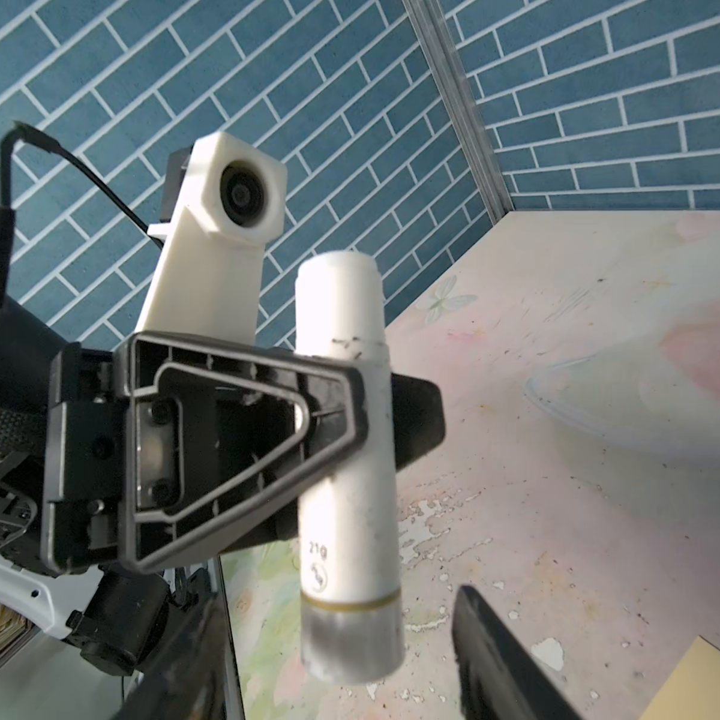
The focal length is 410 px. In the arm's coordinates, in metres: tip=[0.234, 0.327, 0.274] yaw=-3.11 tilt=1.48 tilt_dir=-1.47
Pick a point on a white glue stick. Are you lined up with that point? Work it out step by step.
White glue stick: pixel (353, 510)
Spot straight below the gripper: (329, 609)
Error right in the picture ≈ 0.016 m
Error up in the picture ≈ 0.008 m
Picture right, in the arm's axes = (cos(yaw), sin(yaw)) = (cos(-3.11), sin(-3.11)) = (-1.000, -0.032)
Picture up, in the arm's axes = (-sin(yaw), cos(yaw)) = (0.032, -1.000)
Move = error right · picture right + error up · picture up = 0.016 · (-1.000, -0.032) + 0.008 · (0.032, -1.000) = (-0.016, -0.009) m
New position = tip + move = (0.234, 0.327) + (-0.016, -0.009) = (0.218, 0.318) m
Length of the move = √((-0.016)² + (-0.009)²) = 0.018 m
Lined up (within 0.02 m)? 0.018 < 0.02, so yes
